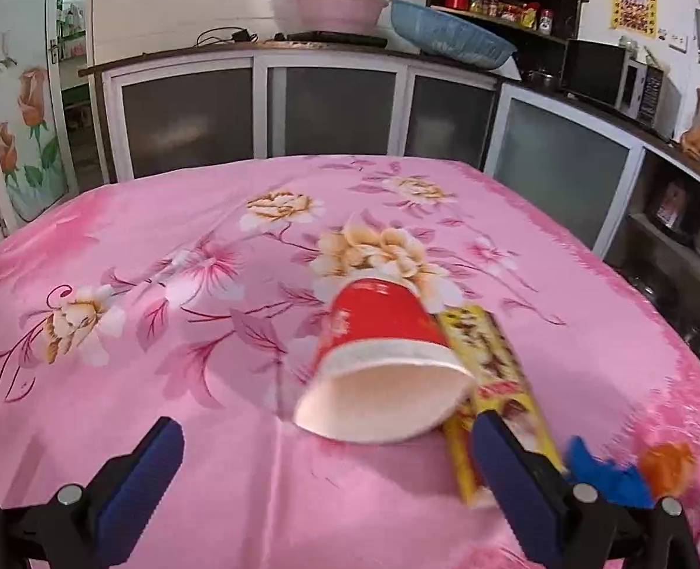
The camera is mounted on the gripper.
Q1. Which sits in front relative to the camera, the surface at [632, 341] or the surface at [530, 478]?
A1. the surface at [530, 478]

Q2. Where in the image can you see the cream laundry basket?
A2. not visible

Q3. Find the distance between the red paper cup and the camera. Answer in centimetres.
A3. about 15.0 centimeters

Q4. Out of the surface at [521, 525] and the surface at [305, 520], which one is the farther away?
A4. the surface at [305, 520]

